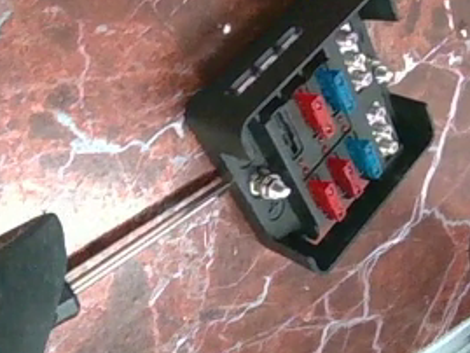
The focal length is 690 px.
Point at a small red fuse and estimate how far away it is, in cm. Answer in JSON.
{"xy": [311, 103], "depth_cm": 24.7}
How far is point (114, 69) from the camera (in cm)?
22.5
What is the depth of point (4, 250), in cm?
12.0
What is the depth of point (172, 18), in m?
0.235
